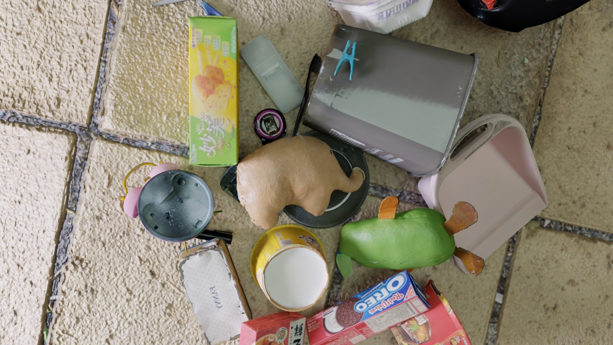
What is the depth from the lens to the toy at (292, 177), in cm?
72.5
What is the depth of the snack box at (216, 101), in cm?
68.5
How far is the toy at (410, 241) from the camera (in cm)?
74.3
